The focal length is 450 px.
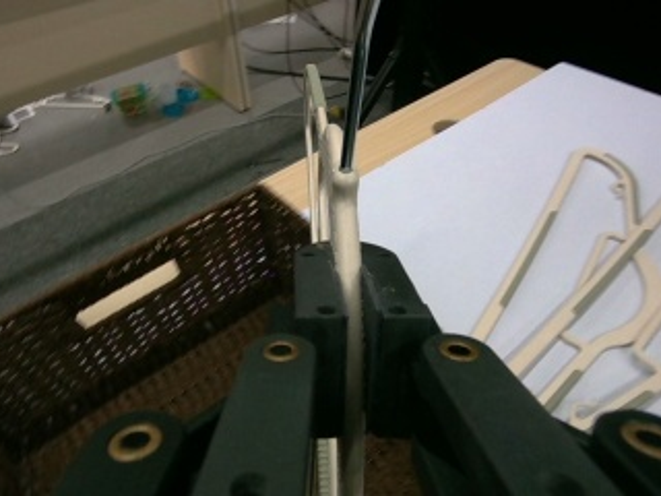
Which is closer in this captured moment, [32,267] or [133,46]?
[32,267]

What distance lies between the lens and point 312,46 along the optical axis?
7.759ft

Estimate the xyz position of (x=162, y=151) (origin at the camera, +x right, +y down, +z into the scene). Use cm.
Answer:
(-68.1, -38.9, 176.6)

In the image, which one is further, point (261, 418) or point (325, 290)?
point (325, 290)

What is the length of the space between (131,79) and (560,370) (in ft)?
7.649

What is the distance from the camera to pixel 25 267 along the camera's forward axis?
1.363 m

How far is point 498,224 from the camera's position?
488 millimetres

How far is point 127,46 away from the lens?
1497mm

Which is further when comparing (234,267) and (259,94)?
(259,94)

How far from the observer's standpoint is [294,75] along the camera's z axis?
7.074 feet

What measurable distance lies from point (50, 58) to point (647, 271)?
164.5 centimetres

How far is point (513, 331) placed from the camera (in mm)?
400

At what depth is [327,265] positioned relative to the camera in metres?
0.101

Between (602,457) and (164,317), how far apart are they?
1.168ft

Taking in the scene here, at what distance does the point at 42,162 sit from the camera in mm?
1748

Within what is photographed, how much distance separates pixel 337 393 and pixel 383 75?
1687 millimetres

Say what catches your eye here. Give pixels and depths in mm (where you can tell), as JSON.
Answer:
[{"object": "slot handle", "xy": [127, 292], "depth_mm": 328}, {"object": "hanger", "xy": [345, 218]}]

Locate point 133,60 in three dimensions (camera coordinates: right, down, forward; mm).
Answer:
(-700, -664, 1537)
